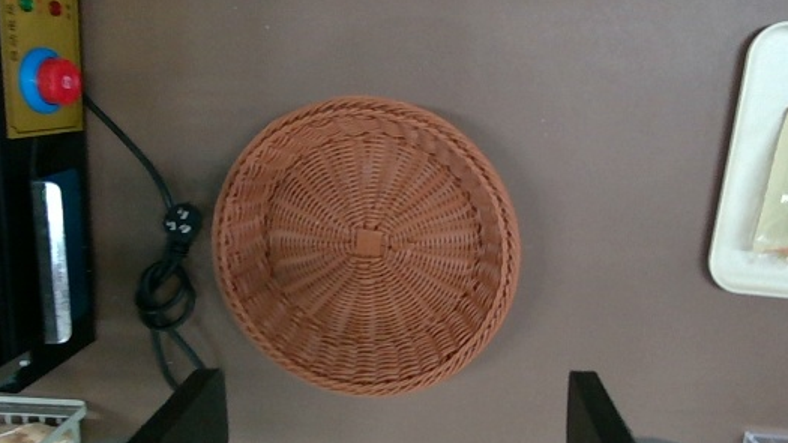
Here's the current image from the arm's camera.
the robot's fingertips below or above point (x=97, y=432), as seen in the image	above
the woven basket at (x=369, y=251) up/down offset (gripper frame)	down: 8 cm
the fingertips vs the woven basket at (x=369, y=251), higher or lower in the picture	lower
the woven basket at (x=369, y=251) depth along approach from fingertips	42 cm
